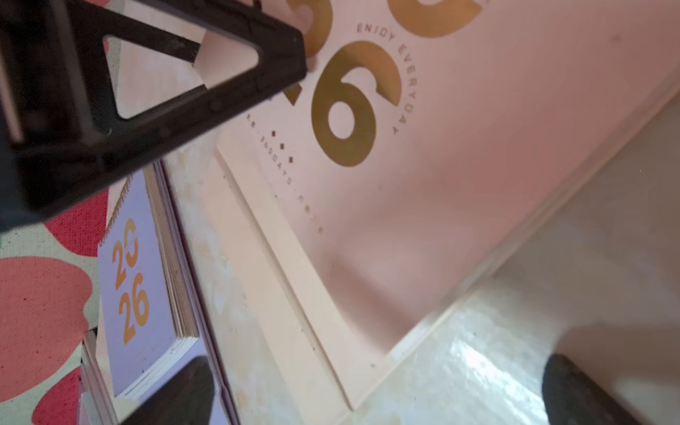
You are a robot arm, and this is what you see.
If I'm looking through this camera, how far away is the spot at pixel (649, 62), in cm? 7.0 cm
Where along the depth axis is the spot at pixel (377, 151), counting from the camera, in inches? 4.8 in
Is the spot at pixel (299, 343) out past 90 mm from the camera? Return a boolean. True
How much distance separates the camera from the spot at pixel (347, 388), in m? 0.154 m
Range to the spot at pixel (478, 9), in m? 0.089 m
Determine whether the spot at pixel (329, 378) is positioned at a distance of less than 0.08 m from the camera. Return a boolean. False
